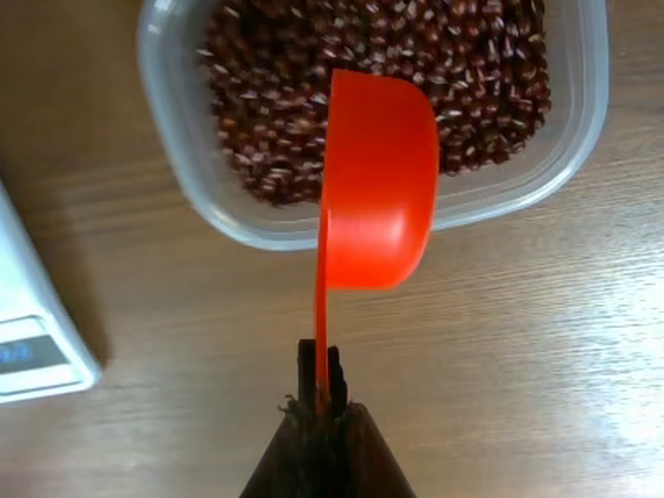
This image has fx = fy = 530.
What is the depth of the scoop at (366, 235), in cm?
12.4
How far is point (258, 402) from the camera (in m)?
0.34
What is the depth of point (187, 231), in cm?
30.2
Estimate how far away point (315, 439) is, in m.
0.08
